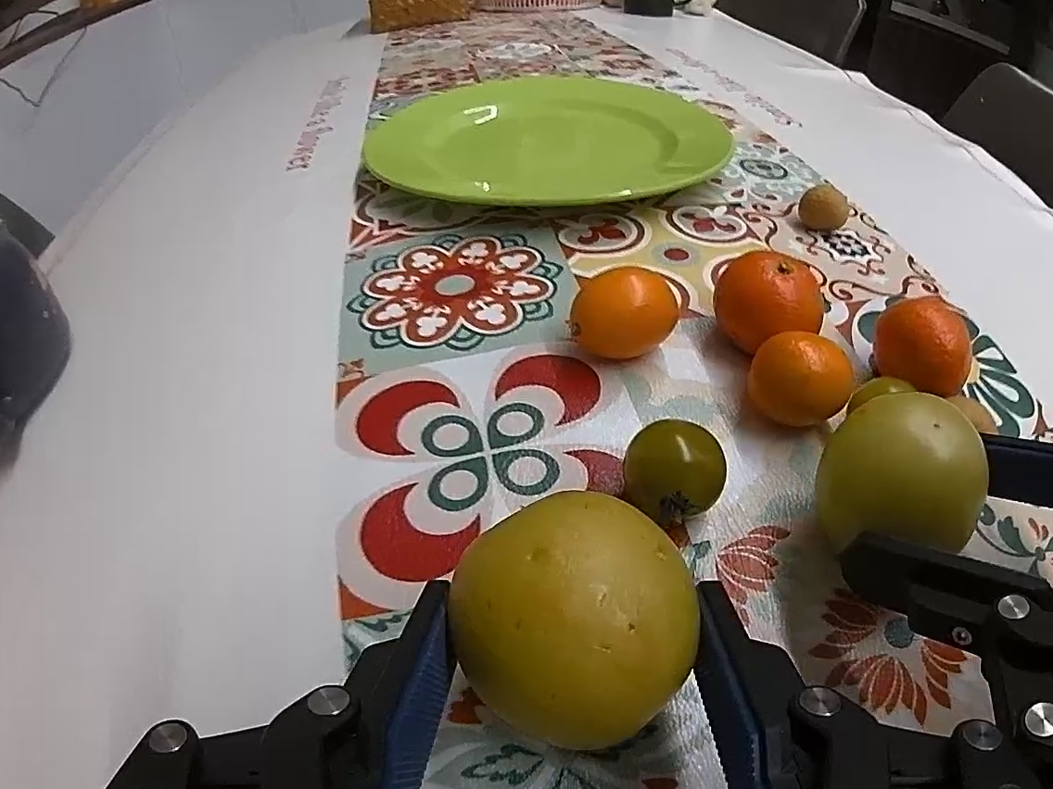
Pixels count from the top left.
Which is the more distant of the green plate and the yellow fruit near 571,603?
The green plate

Let me know whether the yellow fruit near 571,603 exceeds 2 cm in width. Answer yes or no.
Yes

